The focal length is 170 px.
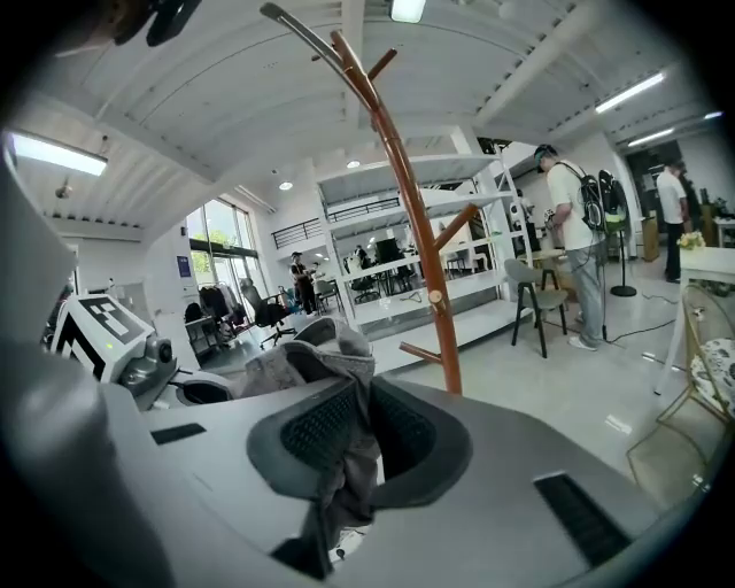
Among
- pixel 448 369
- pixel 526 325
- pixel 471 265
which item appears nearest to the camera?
pixel 448 369

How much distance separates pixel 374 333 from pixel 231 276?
5.069m

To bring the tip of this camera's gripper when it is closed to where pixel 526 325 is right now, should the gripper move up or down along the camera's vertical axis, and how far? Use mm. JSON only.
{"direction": "down", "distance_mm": 336}

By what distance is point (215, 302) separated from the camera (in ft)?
10.501

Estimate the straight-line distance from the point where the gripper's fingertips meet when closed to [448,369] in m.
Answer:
0.266

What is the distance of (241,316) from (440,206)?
492.2 centimetres

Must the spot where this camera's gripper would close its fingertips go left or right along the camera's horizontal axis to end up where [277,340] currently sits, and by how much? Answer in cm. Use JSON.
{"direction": "left", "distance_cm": 138.3}

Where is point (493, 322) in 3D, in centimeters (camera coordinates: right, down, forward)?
(132.4, 32.5, 157.1)

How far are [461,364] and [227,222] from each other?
724.2 cm

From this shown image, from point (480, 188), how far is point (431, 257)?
2.446 metres

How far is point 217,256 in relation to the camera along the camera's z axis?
159.37 inches

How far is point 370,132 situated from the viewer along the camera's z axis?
1702 mm

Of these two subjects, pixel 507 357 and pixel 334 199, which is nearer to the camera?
pixel 507 357

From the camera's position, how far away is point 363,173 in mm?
1326

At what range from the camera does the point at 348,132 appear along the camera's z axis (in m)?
1.663

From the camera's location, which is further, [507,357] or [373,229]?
[373,229]

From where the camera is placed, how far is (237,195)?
4.926 meters

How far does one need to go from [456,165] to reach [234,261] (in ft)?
20.651

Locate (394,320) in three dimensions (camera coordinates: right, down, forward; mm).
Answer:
(343, 374, 2137)

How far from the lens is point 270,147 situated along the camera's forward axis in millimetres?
1605

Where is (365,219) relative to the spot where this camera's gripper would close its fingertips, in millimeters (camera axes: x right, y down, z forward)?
(-4, -623, 1218)

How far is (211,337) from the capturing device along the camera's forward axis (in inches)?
118.31

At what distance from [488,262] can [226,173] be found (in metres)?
5.269

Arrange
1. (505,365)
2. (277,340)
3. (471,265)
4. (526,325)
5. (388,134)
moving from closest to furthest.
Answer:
(388,134), (505,365), (526,325), (277,340), (471,265)

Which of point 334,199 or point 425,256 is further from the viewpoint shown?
point 334,199

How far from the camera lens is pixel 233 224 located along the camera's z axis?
5.113 m

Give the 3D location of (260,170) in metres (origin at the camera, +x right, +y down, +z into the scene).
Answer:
(-1.390, -1.570, 1.769)
